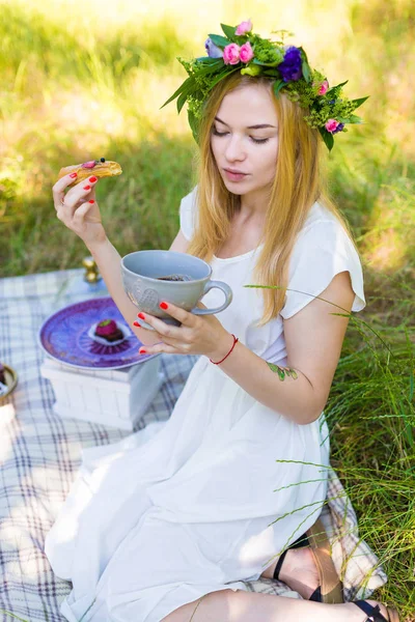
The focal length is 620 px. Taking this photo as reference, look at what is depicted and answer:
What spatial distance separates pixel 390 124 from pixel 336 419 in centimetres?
263

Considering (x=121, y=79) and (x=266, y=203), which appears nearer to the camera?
(x=266, y=203)

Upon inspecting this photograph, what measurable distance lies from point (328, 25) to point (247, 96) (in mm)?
4597

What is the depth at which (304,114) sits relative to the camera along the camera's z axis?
162 centimetres

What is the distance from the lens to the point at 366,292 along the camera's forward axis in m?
2.94

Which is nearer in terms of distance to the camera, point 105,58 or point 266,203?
point 266,203

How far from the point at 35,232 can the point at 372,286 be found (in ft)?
6.83

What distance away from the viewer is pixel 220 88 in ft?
5.40

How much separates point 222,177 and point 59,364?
1.11m

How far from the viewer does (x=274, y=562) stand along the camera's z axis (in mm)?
1812

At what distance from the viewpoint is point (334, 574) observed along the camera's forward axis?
1.77 meters

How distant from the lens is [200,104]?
5.70 feet

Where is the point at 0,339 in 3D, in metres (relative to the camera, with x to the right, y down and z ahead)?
(-1.02, 0.14, 3.03)

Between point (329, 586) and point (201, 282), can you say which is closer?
point (201, 282)

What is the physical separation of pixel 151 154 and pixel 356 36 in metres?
2.56

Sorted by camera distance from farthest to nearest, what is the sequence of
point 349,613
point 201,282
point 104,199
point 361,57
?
point 361,57 > point 104,199 > point 349,613 > point 201,282

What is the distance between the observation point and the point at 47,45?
5.31 m

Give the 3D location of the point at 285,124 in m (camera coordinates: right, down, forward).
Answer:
(0.20, -0.48, 1.58)

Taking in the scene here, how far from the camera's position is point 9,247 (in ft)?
12.5

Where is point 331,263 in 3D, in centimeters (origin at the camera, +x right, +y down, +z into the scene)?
(33, -13, 163)

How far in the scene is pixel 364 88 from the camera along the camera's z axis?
4.45m

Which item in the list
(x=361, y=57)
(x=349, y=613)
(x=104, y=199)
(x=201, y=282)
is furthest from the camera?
(x=361, y=57)

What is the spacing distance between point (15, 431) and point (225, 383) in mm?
984
